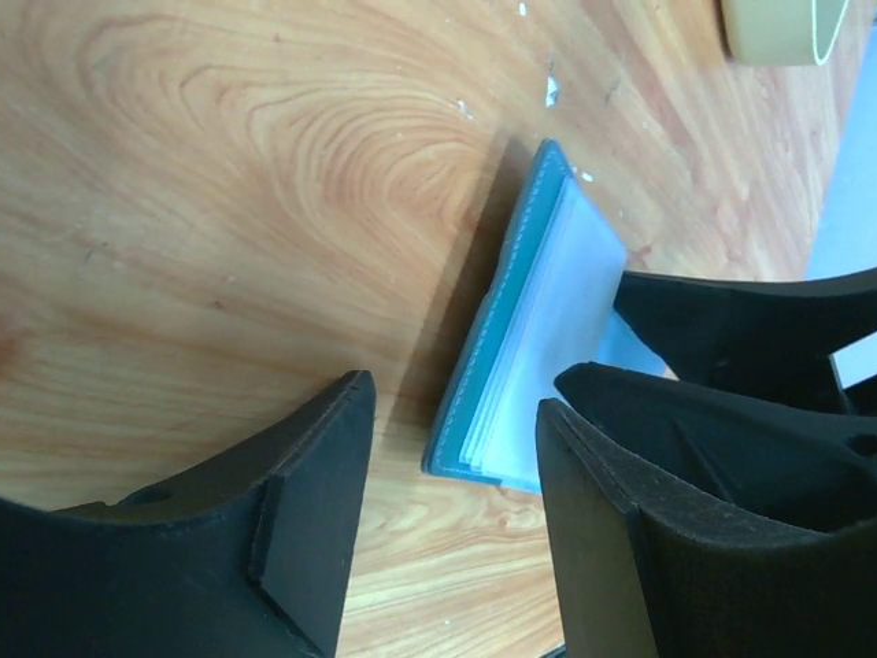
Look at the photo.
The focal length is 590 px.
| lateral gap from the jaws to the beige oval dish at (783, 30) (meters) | right 0.160 |
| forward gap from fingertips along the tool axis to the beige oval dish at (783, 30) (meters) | 0.216 |
